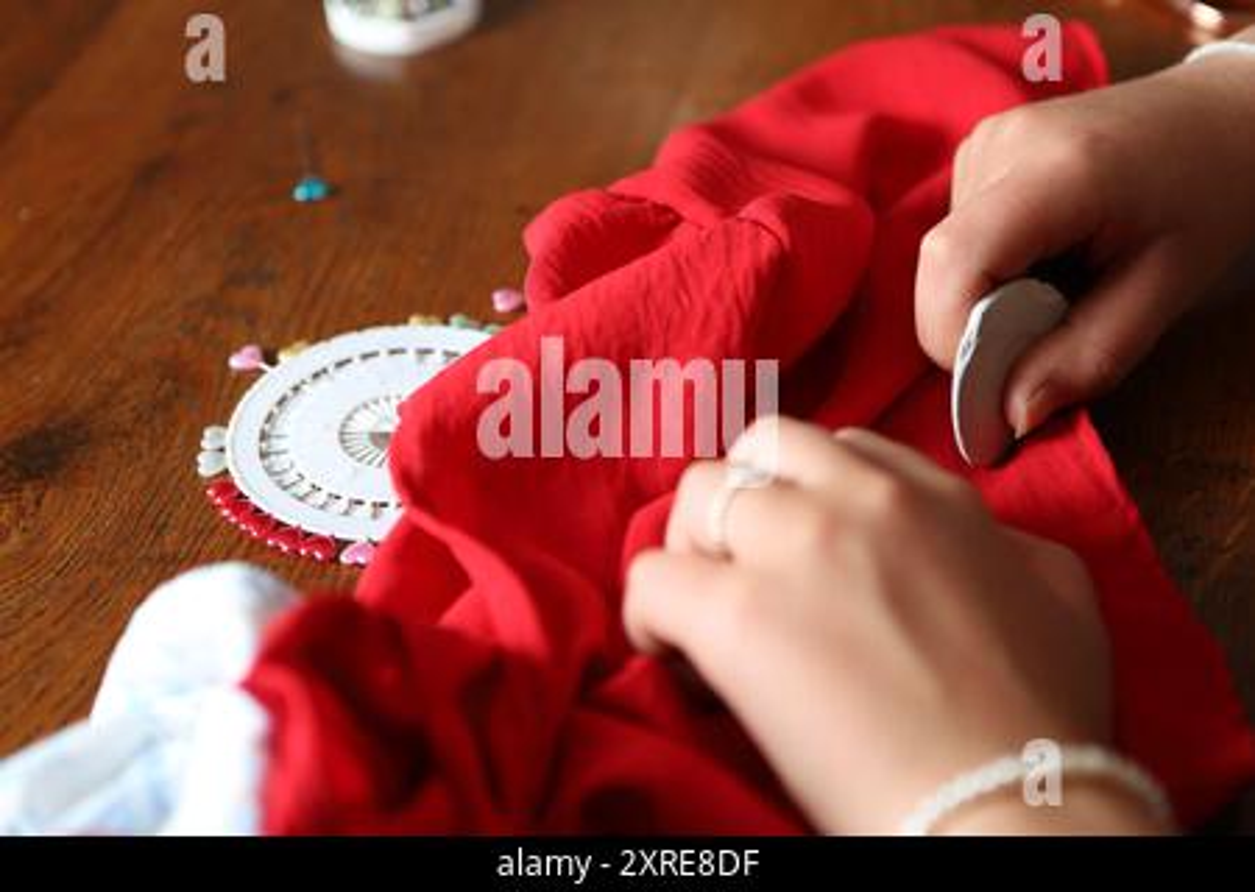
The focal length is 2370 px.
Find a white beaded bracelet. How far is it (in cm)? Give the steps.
Position in the image: (1022, 770)
Opposite edges: (902, 823), (1150, 776)
Apparent size = √((1150 − 902)² + (823 − 776)²) = 252 px
True size ≈ 5.4 cm
Distance = focal length × true size ÷ apparent size = 2370 × 5.4 ÷ 252 = 50.8 cm
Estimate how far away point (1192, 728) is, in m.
0.56
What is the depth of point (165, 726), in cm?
52.3
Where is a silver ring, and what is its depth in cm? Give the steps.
Position in the image: (726, 500)
Opposite edges: (709, 544), (748, 466)
Apparent size = √((748 − 709)² + (544 − 466)²) = 87 px
True size ≈ 2.0 cm
Distance = focal length × true size ÷ apparent size = 2370 × 2.0 ÷ 87 = 54.5 cm
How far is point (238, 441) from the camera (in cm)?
67.7
